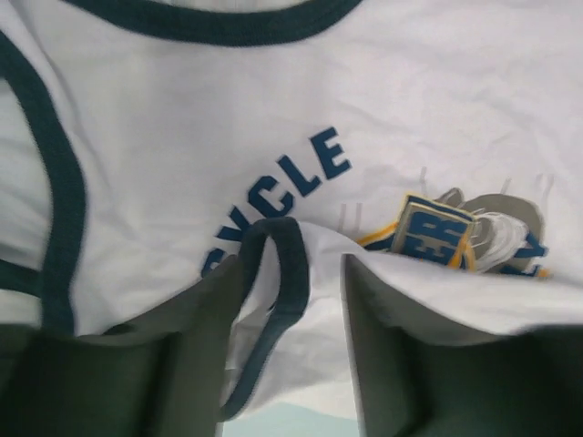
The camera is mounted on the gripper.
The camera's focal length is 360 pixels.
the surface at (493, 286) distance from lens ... 9 inches
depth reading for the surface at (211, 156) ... 7 inches
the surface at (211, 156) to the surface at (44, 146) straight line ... 3 inches
